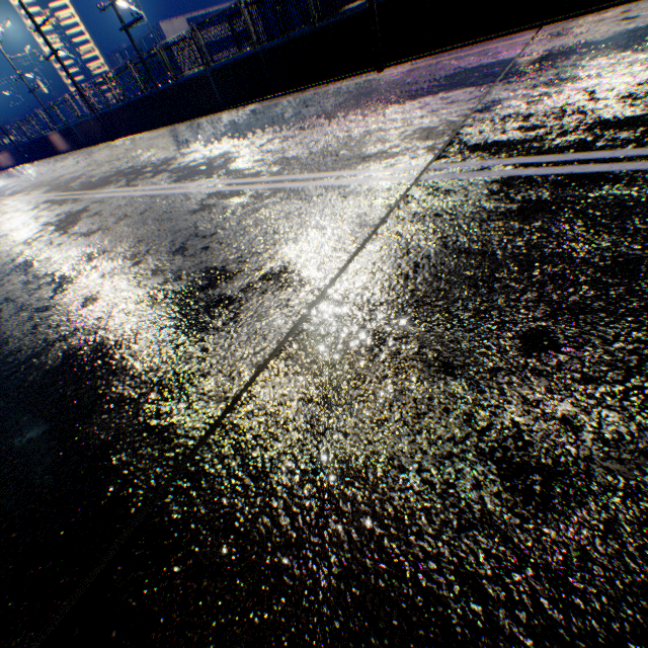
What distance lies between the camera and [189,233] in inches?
166

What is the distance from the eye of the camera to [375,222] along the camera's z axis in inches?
118

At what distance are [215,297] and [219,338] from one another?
0.60 m

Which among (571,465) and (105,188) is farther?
(105,188)

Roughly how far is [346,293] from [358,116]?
5.16 meters

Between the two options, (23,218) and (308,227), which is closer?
(308,227)

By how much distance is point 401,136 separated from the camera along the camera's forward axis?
453cm

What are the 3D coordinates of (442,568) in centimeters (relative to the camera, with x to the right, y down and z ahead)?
(41, 85, 112)

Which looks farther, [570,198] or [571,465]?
[570,198]

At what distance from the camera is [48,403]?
97.3 inches

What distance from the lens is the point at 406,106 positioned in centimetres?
555

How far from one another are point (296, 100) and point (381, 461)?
1101 centimetres

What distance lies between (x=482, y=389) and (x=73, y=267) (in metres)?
5.40

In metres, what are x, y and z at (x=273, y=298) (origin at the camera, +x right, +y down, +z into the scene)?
(-0.40, -0.21, 2.60)

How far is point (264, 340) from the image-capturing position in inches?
88.8

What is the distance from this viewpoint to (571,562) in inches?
40.9

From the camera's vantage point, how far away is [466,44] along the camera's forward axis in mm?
7754

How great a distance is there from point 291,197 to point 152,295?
2011mm

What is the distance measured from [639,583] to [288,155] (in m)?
6.06

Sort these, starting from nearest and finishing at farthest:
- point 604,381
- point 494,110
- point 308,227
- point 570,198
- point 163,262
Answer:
point 604,381
point 570,198
point 308,227
point 163,262
point 494,110

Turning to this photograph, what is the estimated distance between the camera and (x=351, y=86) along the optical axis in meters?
8.59

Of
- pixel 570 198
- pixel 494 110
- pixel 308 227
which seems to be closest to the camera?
pixel 570 198

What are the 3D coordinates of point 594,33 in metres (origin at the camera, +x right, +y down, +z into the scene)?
(4.50, -4.82, 5.38)
